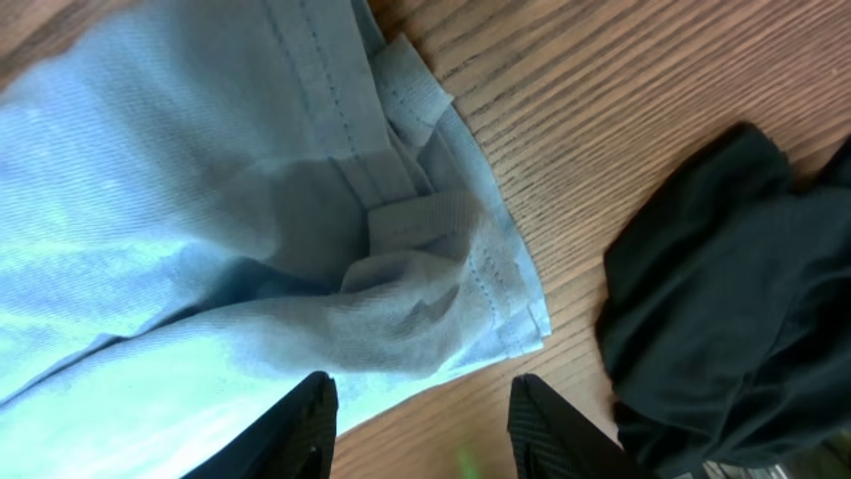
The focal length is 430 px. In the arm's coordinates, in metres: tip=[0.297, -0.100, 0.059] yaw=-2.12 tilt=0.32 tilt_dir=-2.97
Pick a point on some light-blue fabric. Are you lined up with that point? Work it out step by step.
Light-blue fabric: at (258, 234)
Where the gripper would land: (402, 316)
Gap right in the picture ≈ -0.035 m
Gap up in the picture ≈ 0.016 m
Picture right, in the arm's axes = (cos(yaw), sin(yaw)) = (cos(-2.12), sin(-2.12)) = (-0.522, -0.853)
Picture up, in the arm's axes = (-sin(yaw), cos(yaw)) = (0.853, -0.522)
Move = gap right × picture right + gap up × picture up = -0.035 × (-0.522, -0.853) + 0.016 × (0.853, -0.522) = (0.032, 0.022) m
New position = tip + move = (0.297, -0.100) + (0.032, 0.022) = (0.329, -0.078) m
Distance to move = √(0.032² + 0.022²) = 0.039 m
Lined up (within 0.02 m)? 0.039 ≥ 0.02, so no
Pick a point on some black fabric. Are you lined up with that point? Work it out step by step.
Black fabric: at (725, 321)
Where the gripper would land: (402, 316)
Gap right in the picture ≈ 0.140 m
Gap up in the picture ≈ -0.052 m
Picture right, in the arm's axes = (cos(yaw), sin(yaw)) = (cos(-2.12), sin(-2.12)) = (-0.522, -0.853)
Picture up, in the arm's axes = (-sin(yaw), cos(yaw)) = (0.853, -0.522)
Move = gap right × picture right + gap up × picture up = 0.140 × (-0.522, -0.853) + (-0.052) × (0.853, -0.522) = (-0.117, -0.092) m
New position = tip + move = (0.297, -0.100) + (-0.117, -0.092) = (0.180, -0.192) m
Distance to move = √((-0.117)² + (-0.092)²) = 0.149 m
Lined up (within 0.02 m)? 0.149 ≥ 0.02, so no
